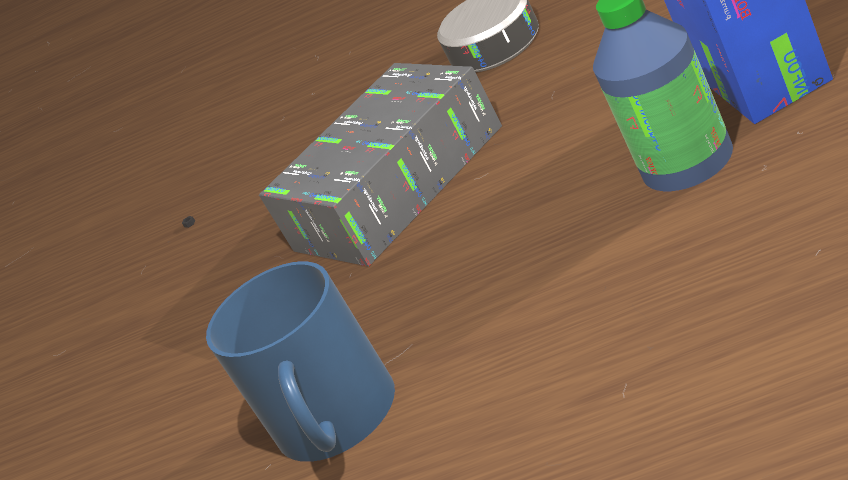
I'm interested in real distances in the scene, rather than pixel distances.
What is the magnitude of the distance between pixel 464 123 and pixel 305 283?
248 millimetres

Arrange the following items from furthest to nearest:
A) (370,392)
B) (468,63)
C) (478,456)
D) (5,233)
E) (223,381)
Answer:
1. (5,233)
2. (468,63)
3. (223,381)
4. (370,392)
5. (478,456)

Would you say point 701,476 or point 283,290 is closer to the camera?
point 701,476

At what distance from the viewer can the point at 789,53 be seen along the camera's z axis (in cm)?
105.2

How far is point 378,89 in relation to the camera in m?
1.24

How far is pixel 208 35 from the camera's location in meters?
1.67

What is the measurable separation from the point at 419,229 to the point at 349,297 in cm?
7.9

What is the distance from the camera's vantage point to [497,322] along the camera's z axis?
1021 millimetres

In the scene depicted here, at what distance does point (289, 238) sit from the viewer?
1.20 metres

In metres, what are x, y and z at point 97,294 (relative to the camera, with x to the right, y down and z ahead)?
(-0.279, 0.047, 1.307)

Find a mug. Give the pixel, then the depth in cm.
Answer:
(302,364), 94.8 cm

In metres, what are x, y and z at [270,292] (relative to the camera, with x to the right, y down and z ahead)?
(-0.102, 0.035, 1.017)

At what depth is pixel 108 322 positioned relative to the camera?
1.26 metres

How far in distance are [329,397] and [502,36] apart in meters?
0.45

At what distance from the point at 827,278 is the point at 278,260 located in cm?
46.9

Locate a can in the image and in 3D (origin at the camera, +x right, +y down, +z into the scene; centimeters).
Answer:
[487, 32], at (5.4, -17.5, 129.2)

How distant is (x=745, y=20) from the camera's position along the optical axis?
103.1 centimetres

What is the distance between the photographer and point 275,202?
3.853ft
